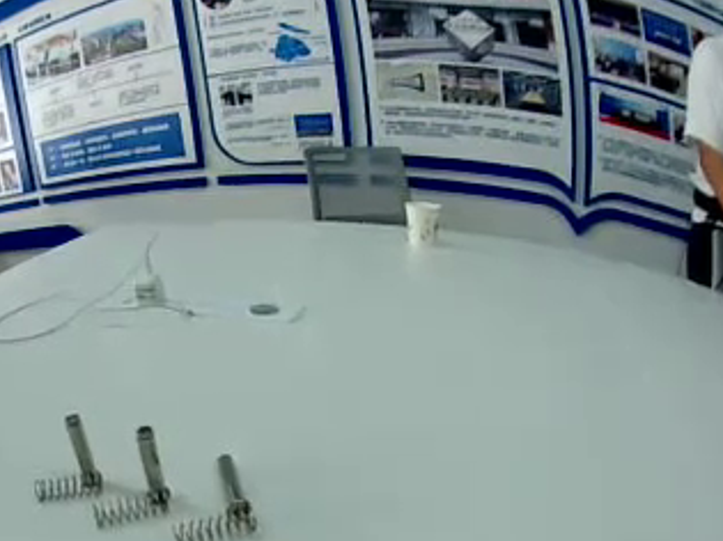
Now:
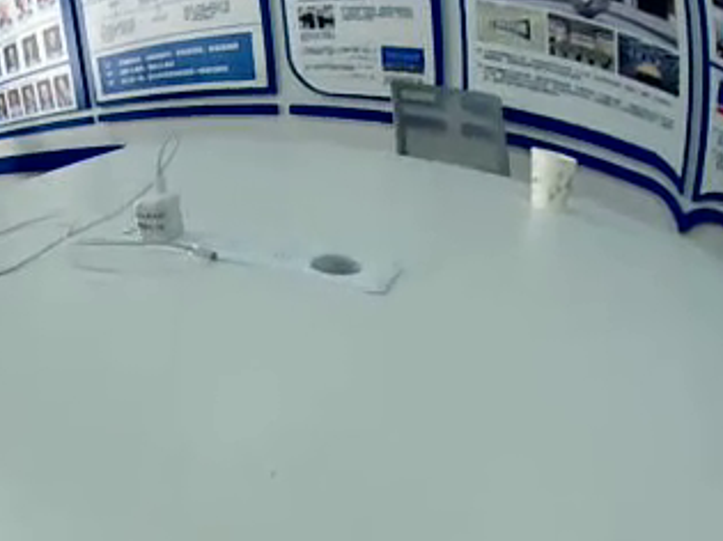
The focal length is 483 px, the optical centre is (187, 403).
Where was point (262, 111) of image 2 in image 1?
[193, 184]
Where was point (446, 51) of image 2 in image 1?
[351, 112]
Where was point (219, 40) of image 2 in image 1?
[151, 121]
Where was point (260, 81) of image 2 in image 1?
[189, 157]
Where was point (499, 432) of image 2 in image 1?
[358, 375]
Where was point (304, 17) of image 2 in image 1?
[225, 95]
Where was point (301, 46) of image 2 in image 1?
[224, 122]
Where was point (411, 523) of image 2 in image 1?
[314, 411]
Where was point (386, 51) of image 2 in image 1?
[299, 119]
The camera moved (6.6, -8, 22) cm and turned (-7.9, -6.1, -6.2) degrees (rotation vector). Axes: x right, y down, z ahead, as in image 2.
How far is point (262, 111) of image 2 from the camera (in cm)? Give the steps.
Same point in image 1: (193, 184)
Lens distortion: too large to triangulate
Depth ≈ 193.3 cm
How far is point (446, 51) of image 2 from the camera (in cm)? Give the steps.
Same point in image 1: (351, 112)
Lens distortion: too large to triangulate
Depth ≈ 127.0 cm
